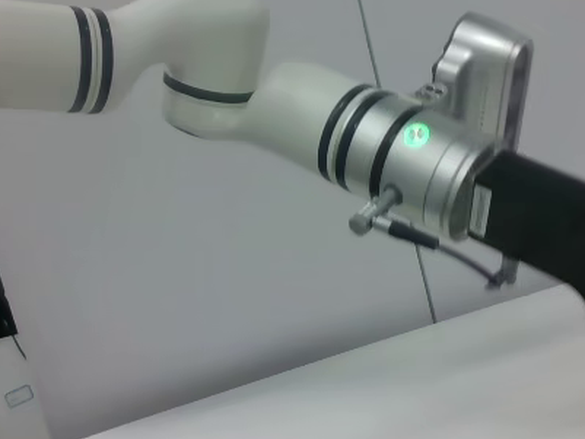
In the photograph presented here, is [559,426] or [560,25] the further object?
[560,25]

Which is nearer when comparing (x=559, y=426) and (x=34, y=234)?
(x=559, y=426)

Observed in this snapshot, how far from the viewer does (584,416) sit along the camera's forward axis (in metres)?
0.599

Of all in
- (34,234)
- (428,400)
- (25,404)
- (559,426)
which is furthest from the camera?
(25,404)

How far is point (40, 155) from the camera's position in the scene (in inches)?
32.84

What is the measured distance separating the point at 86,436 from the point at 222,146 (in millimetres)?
315

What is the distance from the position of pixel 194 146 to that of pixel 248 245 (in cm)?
11.3

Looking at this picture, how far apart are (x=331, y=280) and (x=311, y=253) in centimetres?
3.7

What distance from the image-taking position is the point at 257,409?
78.7cm

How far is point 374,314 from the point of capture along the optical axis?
0.920m

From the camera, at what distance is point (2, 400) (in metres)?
1.799

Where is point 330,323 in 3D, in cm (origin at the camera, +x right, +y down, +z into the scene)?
(3.9, 10.7, 91.0)

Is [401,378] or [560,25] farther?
[560,25]

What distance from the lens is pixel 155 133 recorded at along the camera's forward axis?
853 millimetres

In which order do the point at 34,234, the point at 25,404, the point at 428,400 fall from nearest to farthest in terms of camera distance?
the point at 428,400 < the point at 34,234 < the point at 25,404

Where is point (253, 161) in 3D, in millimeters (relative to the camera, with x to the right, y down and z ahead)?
(-39, -58, 878)

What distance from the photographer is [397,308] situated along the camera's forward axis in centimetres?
92.5

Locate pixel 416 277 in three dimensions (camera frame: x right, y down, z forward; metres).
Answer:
(0.130, 0.061, 0.928)

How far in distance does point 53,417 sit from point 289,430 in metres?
0.273

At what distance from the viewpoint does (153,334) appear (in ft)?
2.859

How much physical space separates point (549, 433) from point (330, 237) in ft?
1.191

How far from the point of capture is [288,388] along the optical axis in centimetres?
82.8

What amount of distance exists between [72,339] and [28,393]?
3.381ft
